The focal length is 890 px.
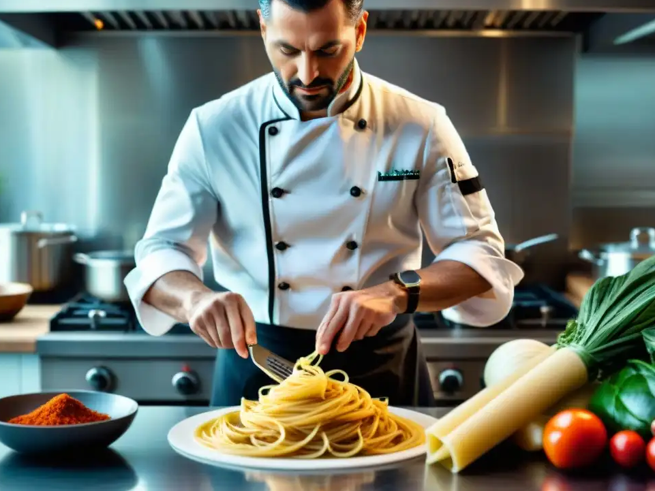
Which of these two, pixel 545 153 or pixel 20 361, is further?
pixel 545 153

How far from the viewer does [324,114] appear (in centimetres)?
230

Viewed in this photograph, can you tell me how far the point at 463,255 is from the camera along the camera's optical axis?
84.5 inches

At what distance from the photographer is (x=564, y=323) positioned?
3134 mm

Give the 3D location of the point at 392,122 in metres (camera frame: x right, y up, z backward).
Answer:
(0.17, 0.32, -2.33)

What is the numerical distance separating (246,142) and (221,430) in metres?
0.92

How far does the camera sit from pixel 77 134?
3.74m

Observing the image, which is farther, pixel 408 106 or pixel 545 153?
pixel 545 153

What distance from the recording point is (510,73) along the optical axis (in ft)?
12.1

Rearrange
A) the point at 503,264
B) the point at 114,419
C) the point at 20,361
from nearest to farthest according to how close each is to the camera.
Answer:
1. the point at 114,419
2. the point at 503,264
3. the point at 20,361

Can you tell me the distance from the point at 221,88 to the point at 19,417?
232cm

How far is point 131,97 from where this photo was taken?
12.2ft

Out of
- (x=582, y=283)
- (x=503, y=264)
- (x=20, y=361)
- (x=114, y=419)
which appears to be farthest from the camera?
(x=582, y=283)

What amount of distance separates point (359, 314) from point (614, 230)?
2.35 metres

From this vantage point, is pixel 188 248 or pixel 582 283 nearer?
pixel 188 248

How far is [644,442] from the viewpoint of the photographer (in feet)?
4.86

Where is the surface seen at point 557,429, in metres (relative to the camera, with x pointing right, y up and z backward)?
(0.38, -0.30, -1.48)

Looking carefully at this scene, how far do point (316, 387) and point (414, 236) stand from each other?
2.61 feet

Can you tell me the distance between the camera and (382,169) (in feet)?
7.52

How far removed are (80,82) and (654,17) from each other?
225 cm

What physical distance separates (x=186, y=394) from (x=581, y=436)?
180 cm

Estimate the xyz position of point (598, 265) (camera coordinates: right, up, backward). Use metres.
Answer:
(1.04, -0.08, -3.44)

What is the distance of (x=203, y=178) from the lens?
2322 millimetres
